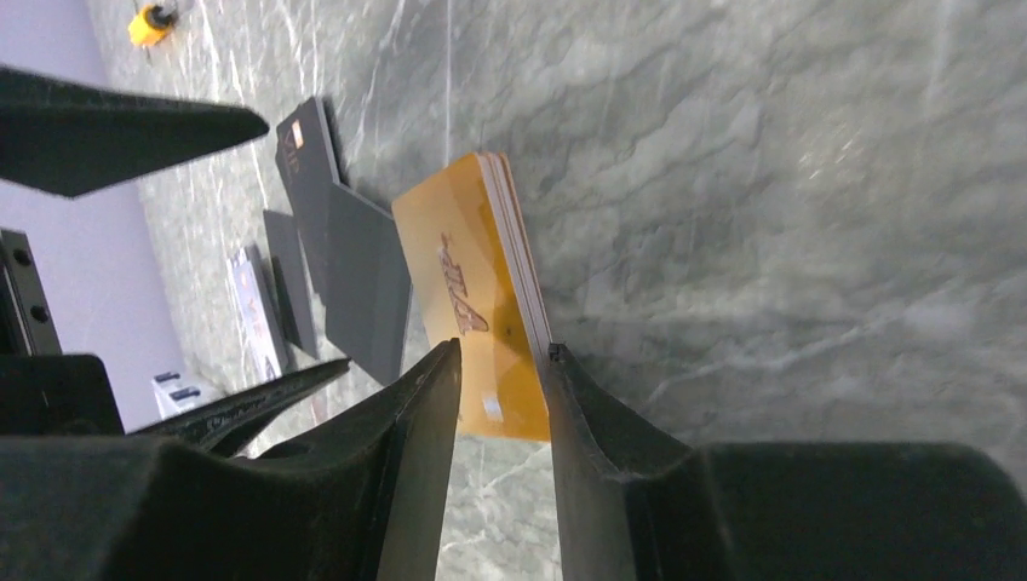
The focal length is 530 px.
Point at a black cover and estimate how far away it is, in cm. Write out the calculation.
Location: (280, 223)
Edge pixels: (279, 213), (301, 349)
Apparent size = sqrt((301 - 279)^2 + (349 - 213)^2) = 138 px
Actual size: about 8.4 cm
Depth = focal length * actual size / apparent size = 530 * 8.4 / 138 = 32.3 cm
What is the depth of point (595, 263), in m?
0.14
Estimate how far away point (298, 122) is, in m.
0.24
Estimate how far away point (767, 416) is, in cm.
11.0
